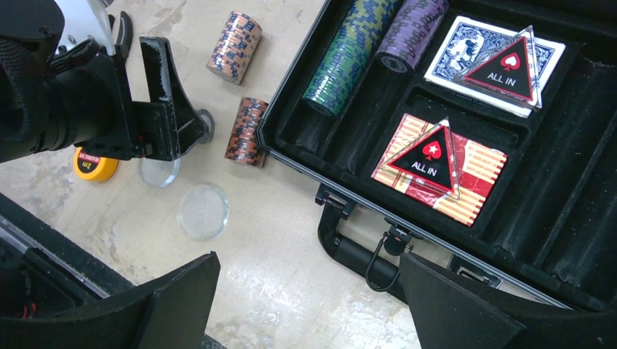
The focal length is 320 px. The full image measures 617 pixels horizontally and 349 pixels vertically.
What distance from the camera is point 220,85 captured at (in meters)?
0.38

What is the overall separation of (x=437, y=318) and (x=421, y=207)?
6.74 inches

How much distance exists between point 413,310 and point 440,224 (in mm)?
137

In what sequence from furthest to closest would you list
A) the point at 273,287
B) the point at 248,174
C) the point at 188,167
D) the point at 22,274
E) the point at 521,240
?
the point at 22,274 > the point at 188,167 > the point at 248,174 > the point at 273,287 > the point at 521,240

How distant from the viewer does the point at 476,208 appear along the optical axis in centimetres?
25.2

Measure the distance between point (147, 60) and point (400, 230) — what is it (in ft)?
0.80

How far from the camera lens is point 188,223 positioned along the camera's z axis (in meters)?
0.36

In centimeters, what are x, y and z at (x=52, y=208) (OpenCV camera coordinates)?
(-36.8, 4.2, 43.8)

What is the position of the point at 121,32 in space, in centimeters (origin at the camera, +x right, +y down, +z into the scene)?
(-26.8, -20.3, 43.3)

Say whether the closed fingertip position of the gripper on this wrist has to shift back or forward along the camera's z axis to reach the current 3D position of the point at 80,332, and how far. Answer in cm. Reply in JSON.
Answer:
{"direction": "back", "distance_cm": 8.9}

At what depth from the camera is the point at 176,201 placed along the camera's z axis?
0.38 metres

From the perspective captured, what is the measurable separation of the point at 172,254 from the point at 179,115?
16.9 centimetres

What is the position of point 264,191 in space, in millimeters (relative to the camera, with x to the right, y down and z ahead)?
(-54, 14, 343)

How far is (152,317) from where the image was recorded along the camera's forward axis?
0.08 m

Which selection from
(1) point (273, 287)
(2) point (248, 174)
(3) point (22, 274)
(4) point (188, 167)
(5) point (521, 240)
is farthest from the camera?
(3) point (22, 274)

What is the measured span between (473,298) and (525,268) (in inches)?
7.30

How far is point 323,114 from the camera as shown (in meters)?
0.32

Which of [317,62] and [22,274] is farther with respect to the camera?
[22,274]

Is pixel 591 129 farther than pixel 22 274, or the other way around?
pixel 22 274

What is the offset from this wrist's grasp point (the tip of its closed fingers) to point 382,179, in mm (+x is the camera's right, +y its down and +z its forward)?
(63, -35, 133)

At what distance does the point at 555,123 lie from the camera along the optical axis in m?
0.26

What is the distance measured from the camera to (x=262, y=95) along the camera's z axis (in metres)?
0.36

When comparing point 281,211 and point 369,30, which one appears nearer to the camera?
point 369,30

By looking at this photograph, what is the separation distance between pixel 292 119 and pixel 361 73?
7.9 cm

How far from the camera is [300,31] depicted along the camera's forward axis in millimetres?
361

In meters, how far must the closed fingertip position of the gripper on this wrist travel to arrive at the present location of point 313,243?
0.17

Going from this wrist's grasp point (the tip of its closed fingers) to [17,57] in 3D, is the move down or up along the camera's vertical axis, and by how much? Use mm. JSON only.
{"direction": "up", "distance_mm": 96}
